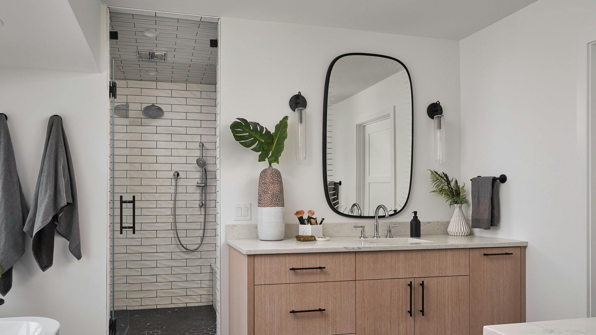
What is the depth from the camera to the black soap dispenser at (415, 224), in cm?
313.9
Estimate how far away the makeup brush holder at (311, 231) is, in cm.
288.7
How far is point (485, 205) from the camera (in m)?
3.027
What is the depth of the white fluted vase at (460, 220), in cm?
315.6
